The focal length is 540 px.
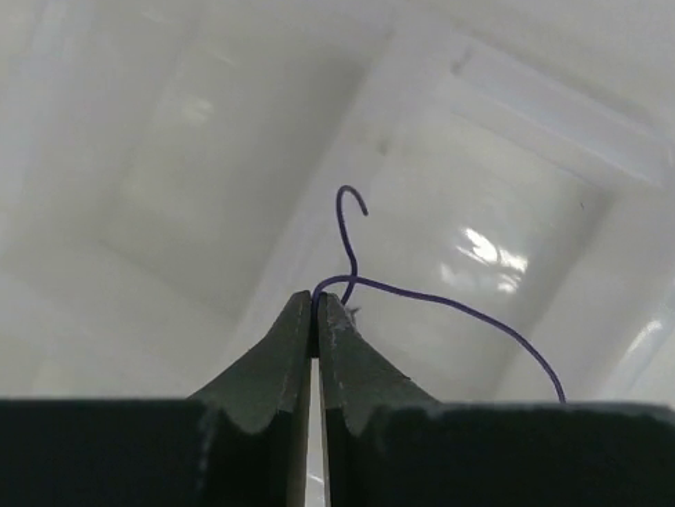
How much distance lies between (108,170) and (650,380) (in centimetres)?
27.7

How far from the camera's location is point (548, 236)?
251 mm

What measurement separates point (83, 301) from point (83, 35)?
104 millimetres

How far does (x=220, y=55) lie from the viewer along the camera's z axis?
256 millimetres

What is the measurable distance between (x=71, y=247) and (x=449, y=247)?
0.18m

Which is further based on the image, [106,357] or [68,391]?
[68,391]

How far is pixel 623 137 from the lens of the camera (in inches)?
8.06

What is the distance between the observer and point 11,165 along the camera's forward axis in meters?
0.20

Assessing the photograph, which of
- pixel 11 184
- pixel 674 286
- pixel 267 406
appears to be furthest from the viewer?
pixel 11 184

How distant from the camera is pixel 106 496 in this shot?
0.03 meters

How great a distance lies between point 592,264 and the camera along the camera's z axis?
0.820ft

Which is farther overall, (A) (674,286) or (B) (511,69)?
(B) (511,69)

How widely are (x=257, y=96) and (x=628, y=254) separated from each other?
0.18 m

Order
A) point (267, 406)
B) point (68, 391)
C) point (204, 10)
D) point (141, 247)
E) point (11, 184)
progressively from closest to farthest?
point (267, 406), point (11, 184), point (204, 10), point (141, 247), point (68, 391)

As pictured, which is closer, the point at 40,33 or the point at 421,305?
the point at 40,33

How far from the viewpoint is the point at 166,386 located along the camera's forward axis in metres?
0.20

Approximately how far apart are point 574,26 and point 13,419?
10.49 inches

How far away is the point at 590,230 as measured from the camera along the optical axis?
248 mm

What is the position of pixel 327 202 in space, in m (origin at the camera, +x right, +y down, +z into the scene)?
(-0.003, -0.018, 0.186)

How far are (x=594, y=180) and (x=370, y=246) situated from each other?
10.3 cm

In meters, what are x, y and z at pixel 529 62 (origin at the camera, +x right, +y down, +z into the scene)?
(0.086, -0.086, 0.244)

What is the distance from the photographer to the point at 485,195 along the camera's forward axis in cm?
25.2

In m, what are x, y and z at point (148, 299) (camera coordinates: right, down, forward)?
(-0.091, 0.022, 0.259)
